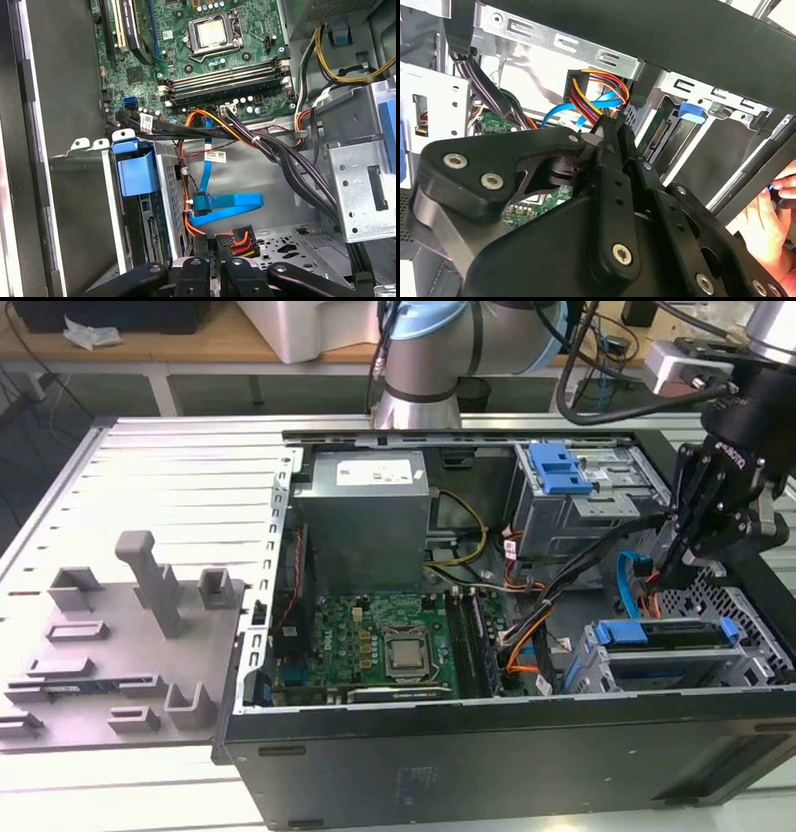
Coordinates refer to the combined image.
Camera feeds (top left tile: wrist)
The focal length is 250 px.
Of the two, the surface at [304, 27] and the surface at [321, 136], which is closest to the camera?
=> Comparing how far the surface at [304, 27] and the surface at [321, 136] are from the camera, the nearer is the surface at [321, 136].
What depth would a depth sensor at the camera report for the surface at [328, 186]? Use millimeters.
=> From the viewpoint of this photo, the surface at [328, 186] is 200 millimeters away.
In this picture, how far from the camera is the surface at [32, 273]? Use millimeters.
=> Seen from the camera, the surface at [32, 273] lies at a depth of 165 millimeters.
Does the surface at [242, 209] or the surface at [194, 206] sit farther from the camera?
=> Of the surface at [242, 209] and the surface at [194, 206], the one with the larger depth is the surface at [194, 206].
How far away does the surface at [322, 257] sit from the point where this was shot? Use millimeters.
=> From where the picture was taken, the surface at [322, 257] is about 211 millimeters away.
If you measured straight from the surface at [242, 209] to the surface at [322, 257] with a ruler, what would you get? Use millimeters.
=> The straight-line distance between the surface at [242, 209] and the surface at [322, 257] is 83 millimeters.
